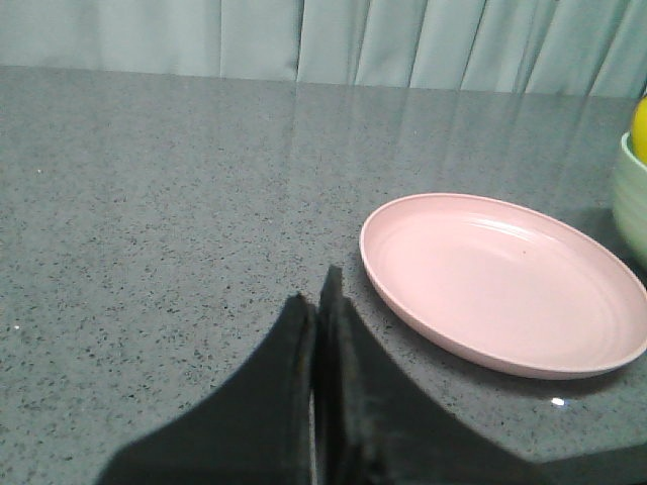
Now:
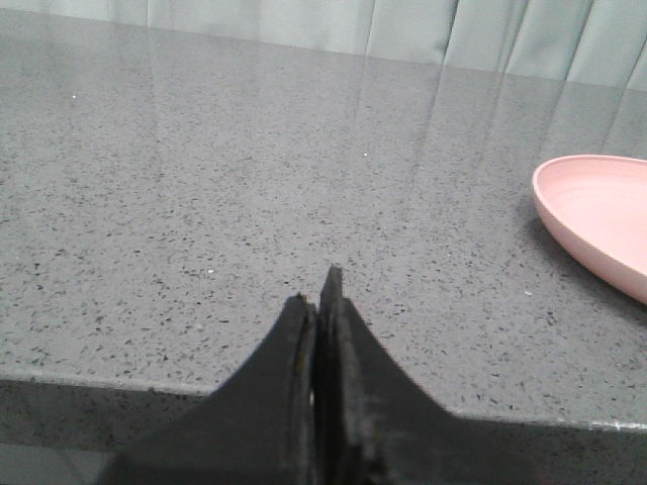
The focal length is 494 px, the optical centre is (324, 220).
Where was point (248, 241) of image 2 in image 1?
[90, 353]
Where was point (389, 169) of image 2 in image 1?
[238, 228]
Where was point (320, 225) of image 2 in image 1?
[167, 315]
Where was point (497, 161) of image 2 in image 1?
[341, 200]
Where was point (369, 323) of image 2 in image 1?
hidden
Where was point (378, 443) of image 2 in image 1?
on the gripper
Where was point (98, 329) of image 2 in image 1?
out of view
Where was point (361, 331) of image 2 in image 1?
on the gripper
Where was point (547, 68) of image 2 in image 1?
[392, 76]
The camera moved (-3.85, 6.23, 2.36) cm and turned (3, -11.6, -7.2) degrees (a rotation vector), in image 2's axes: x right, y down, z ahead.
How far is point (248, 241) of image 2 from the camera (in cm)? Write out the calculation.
In image 1: (90, 353)
Lens distortion: small
Without the rotation = (90, 353) rotated by (-3, 11.6, 7.2) degrees = (186, 348)
Disparity in y = 348 - 241 = 107 px
Pixels from centre = 348 - 220 = 128 px
Depth = (focal length * move down - pixels from centre * move ahead) / disparity = (494 * 6.23 - 128 * 2.36) / 107 = (3077.62 - 302.08) / 107 = 2775.54 / 107 = 25.9 cm
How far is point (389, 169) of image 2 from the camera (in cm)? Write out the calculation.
In image 1: (238, 228)
Lens distortion: small
Without the rotation = (238, 228) rotated by (-3, 11.6, 7.2) degrees = (337, 249)
Disparity in y = 249 - 169 = 80 px
Pixels from centre = 249 - 220 = 29 px
Depth = (focal length * move down - pixels from centre * move ahead) / disparity = (494 * 6.23 - 29 * 2.36) / 80 = (3077.62 - 68.44) / 80 = 3009.18 / 80 = 37.6 cm
